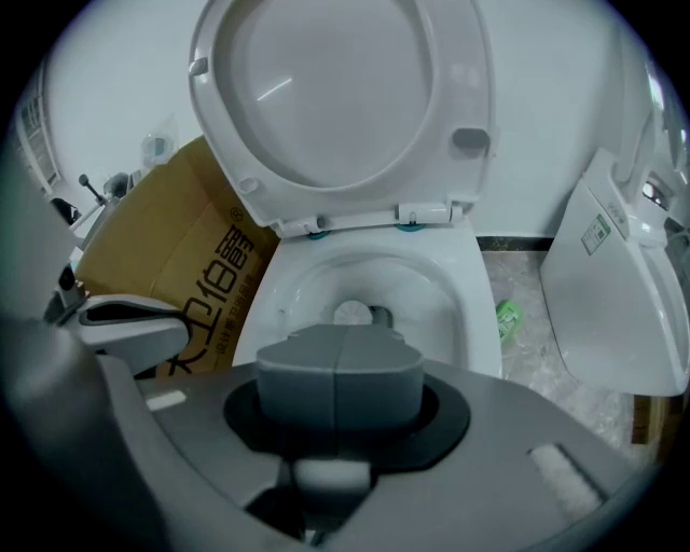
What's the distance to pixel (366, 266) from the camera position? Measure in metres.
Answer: 0.314 metres
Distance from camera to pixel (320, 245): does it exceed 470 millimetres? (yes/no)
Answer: No
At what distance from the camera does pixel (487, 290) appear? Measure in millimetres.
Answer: 162 millimetres
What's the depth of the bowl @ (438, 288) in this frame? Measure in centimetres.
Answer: 24.3 centimetres
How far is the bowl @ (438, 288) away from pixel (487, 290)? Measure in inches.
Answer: 3.3 inches
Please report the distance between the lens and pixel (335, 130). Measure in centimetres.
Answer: 15.6 centimetres
